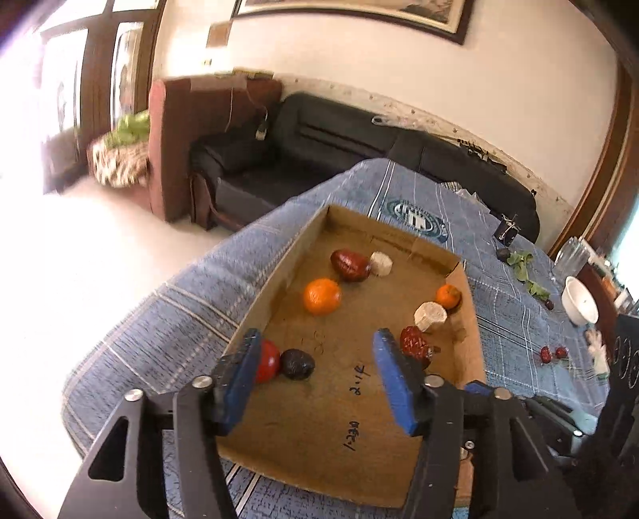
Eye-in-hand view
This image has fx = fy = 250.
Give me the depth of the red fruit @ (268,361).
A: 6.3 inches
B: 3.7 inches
A
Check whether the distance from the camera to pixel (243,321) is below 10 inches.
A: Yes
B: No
A
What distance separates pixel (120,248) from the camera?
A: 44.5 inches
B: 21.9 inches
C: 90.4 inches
A
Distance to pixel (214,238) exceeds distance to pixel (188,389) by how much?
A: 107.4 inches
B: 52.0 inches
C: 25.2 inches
B
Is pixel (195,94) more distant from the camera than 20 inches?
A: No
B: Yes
B
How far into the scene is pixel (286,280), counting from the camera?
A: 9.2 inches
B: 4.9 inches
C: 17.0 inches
A
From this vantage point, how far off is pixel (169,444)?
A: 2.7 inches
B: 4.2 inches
B
